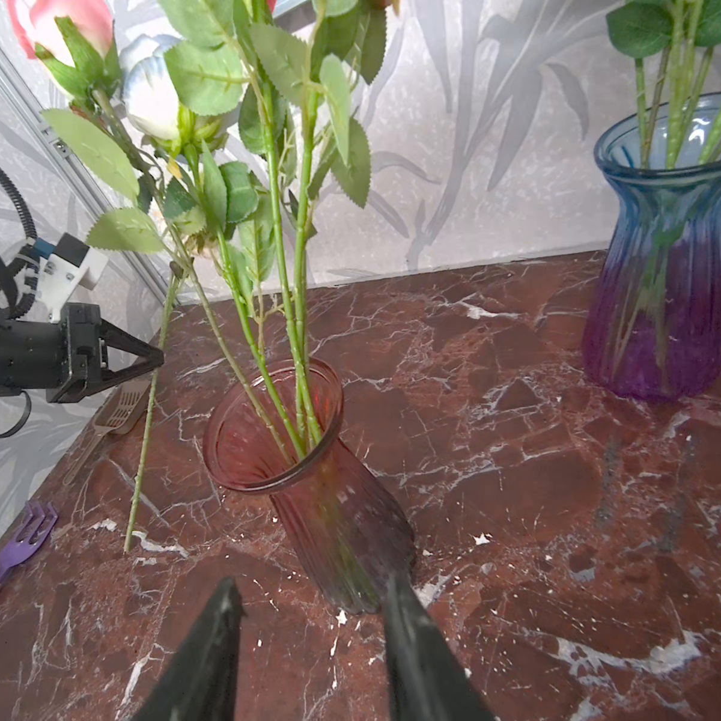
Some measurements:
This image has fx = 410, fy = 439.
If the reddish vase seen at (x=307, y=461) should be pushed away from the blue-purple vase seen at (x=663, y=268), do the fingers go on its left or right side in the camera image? right
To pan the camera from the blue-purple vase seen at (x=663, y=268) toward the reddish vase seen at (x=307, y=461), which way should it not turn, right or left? right
